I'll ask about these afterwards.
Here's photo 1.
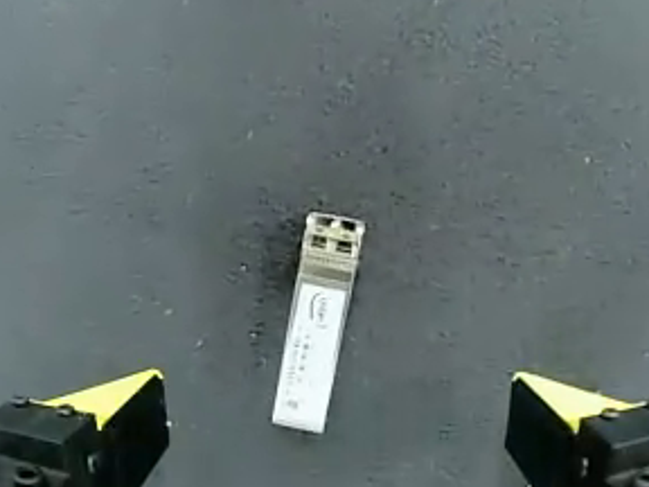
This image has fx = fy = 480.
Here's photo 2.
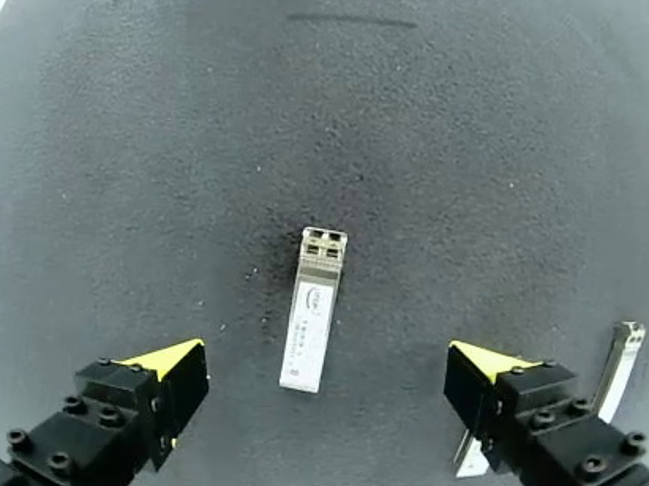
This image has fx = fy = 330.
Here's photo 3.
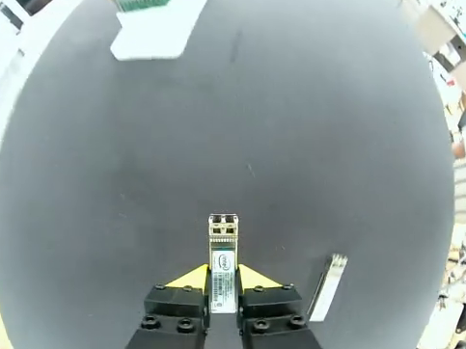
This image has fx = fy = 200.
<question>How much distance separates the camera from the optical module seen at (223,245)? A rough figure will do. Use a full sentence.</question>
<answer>The depth at the optical module seen at (223,245) is 10 cm.</answer>
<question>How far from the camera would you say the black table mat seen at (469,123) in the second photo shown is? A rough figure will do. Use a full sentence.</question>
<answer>Seen from the camera, the black table mat seen at (469,123) in the second photo shown lies at a depth of 11 cm.</answer>
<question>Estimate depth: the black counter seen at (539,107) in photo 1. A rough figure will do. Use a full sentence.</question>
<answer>Along the camera's viewing axis, the black counter seen at (539,107) in photo 1 is 12 cm out.</answer>
